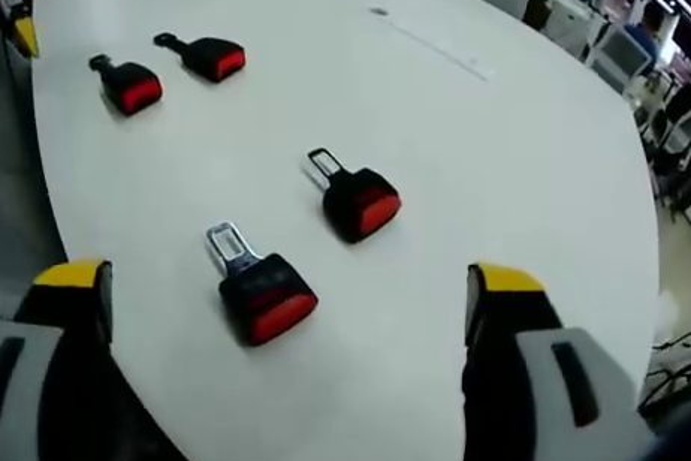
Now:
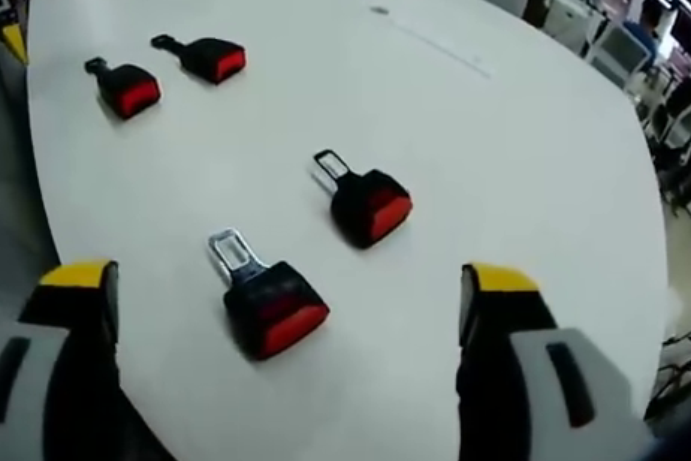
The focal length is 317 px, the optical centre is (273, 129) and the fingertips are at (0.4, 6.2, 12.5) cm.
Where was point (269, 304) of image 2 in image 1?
[262, 293]
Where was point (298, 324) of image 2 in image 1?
[289, 312]
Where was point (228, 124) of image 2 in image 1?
[226, 122]
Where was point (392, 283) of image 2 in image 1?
[381, 277]
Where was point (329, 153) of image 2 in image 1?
[323, 151]
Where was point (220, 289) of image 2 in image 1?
[216, 279]
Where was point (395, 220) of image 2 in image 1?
[384, 217]
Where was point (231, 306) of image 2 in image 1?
[226, 294]
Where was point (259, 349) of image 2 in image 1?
[251, 336]
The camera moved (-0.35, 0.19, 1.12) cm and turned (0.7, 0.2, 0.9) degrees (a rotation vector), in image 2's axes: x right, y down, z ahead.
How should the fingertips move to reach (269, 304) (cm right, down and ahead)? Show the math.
Same point in image 1: (262, 293)
Lens distortion: too large to triangulate
Estimated depth ≈ 15.7 cm
Right of the camera ≈ -0.2 cm
Down from the camera ≈ 9.7 cm
From the fingertips = (right, down, depth) - fingertips = (-0.2, 9.7, 15.7) - (0.4, 6.2, 12.5) = (-0.6, 3.5, 3.2) cm
Between the fingers? no
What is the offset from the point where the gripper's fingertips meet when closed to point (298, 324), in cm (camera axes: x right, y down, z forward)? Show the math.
Same point in image 1: (289, 312)
Lens distortion: too large to triangulate
Estimated depth ≈ 15.3 cm
Right of the camera ≈ 1.4 cm
Down from the camera ≈ 10.9 cm
From the fingertips = (right, down, depth) - fingertips = (1.4, 10.9, 15.3) - (0.4, 6.2, 12.5) = (1.0, 4.7, 2.8) cm
Between the fingers? no
